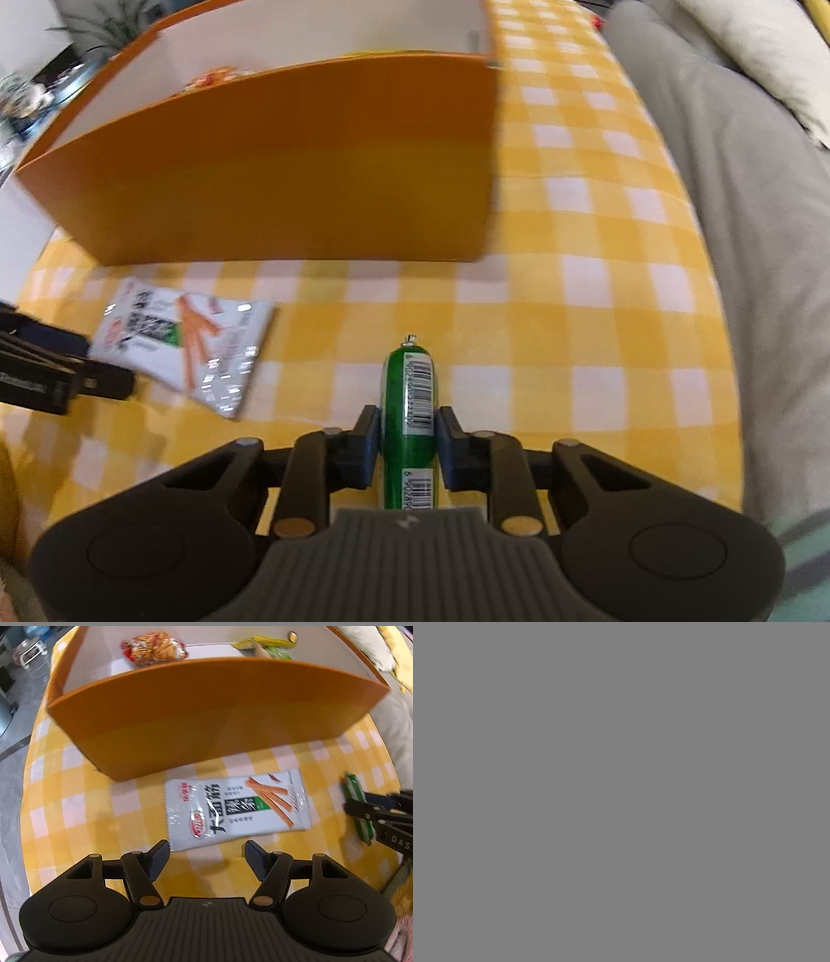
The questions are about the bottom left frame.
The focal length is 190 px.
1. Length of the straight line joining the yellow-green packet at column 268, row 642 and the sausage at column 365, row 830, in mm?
Approximately 267 millimeters.
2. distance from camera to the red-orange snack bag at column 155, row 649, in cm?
I'd estimate 17.5 centimeters.
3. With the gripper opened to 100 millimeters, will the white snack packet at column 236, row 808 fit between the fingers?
yes
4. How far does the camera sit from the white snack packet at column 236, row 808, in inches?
Roughly 6.5 inches.
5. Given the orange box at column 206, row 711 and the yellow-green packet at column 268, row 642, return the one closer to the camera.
The orange box is closer to the camera.
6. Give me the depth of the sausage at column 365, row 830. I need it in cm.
It's 16.1 centimeters away.
